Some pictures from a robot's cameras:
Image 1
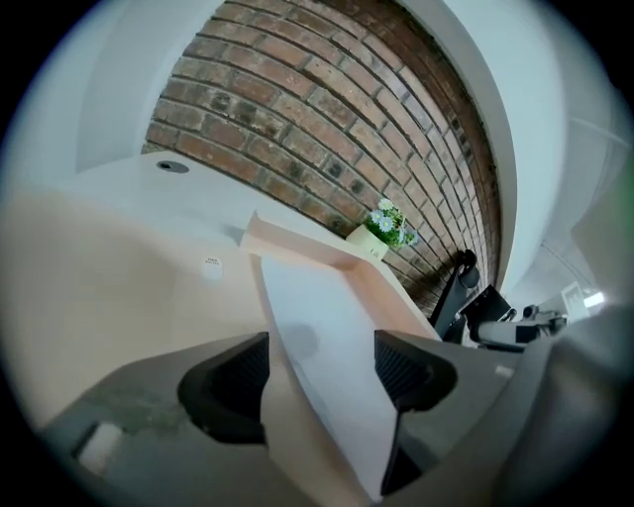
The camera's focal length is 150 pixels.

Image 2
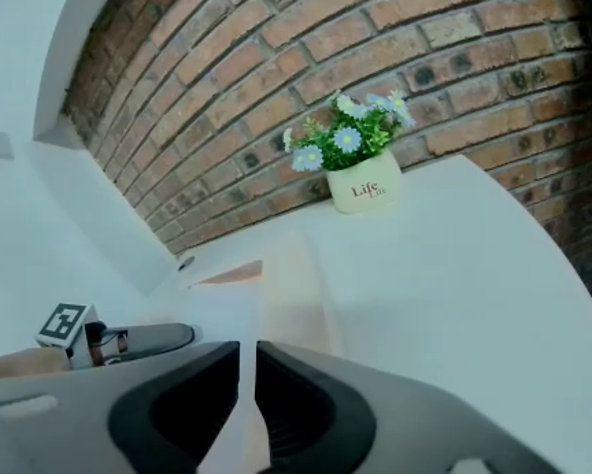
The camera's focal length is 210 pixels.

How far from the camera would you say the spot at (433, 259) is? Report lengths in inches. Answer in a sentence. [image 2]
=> Its depth is about 8.3 inches.
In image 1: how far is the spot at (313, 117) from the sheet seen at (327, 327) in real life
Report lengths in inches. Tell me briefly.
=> About 16.1 inches.
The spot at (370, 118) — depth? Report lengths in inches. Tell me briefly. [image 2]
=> About 10.2 inches from the camera.
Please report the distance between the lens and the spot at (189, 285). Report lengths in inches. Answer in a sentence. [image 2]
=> The depth is 12.6 inches.
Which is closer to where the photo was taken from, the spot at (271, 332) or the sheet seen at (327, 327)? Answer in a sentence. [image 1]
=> The spot at (271, 332) is nearer the lens.
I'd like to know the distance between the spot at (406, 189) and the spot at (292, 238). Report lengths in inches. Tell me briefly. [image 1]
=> Close to 17.0 inches.
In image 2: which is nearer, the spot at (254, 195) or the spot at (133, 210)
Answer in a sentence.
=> The spot at (254, 195) is closer.
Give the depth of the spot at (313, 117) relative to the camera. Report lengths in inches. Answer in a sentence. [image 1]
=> I'd estimate 10.5 inches.
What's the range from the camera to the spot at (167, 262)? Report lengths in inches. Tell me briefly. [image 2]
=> About 26.9 inches from the camera.
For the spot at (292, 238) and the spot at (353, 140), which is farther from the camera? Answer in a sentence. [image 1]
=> The farther one is the spot at (353, 140).
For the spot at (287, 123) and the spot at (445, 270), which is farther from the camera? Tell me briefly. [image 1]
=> Looks like the spot at (445, 270).
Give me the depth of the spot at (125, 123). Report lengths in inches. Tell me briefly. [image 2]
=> Roughly 15.8 inches.
